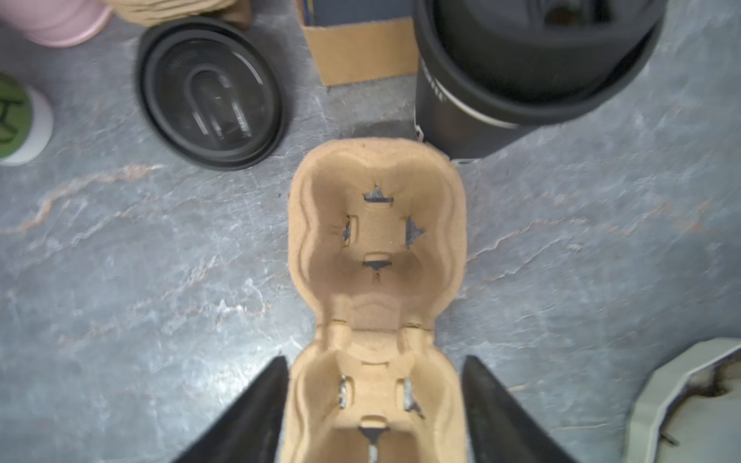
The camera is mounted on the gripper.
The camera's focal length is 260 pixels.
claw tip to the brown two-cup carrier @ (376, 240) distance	11 cm
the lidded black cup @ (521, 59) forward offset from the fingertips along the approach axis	4 cm
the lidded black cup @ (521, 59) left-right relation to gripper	right
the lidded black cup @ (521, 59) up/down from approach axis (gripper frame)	up: 9 cm
